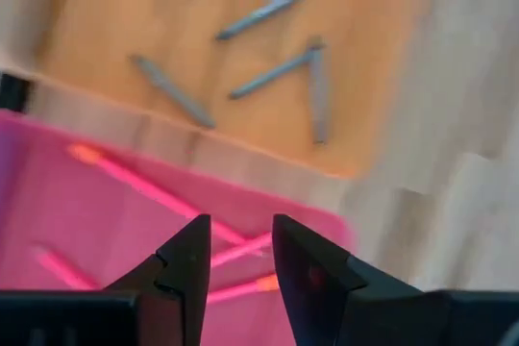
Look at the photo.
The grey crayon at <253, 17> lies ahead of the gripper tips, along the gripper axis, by 7.2 in.
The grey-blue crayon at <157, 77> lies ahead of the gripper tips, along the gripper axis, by 6.4 in.
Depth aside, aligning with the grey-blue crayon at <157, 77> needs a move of 2.4 in to the left and 1.8 in up.
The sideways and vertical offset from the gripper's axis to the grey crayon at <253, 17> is 0.7 in to the right and 3.5 in up.
